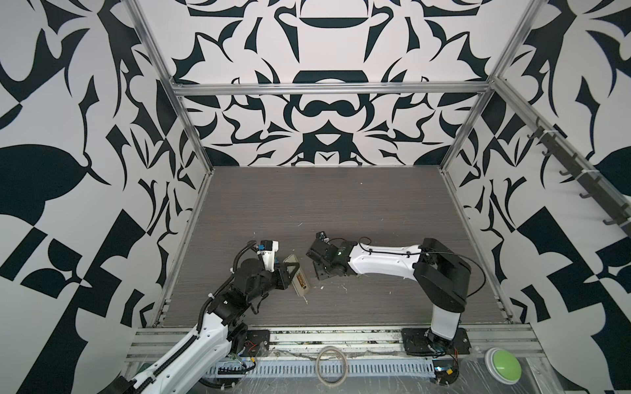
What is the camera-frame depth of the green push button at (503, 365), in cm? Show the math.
Edges: (490, 373), (516, 357)
Real span ≈ 9.1 cm
Span in pixels = √((516 − 490)² + (373 − 357)²) = 31 px
Focal length ≈ 250 px
Distance from the camera = focal length × real span / span in pixels = 250 × 9.1 / 31 = 73.4 cm
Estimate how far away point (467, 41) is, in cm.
84.1
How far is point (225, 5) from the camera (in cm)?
75.3
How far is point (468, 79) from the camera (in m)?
0.94
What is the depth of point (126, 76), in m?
0.74
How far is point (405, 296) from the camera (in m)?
0.85
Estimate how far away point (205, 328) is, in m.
0.55
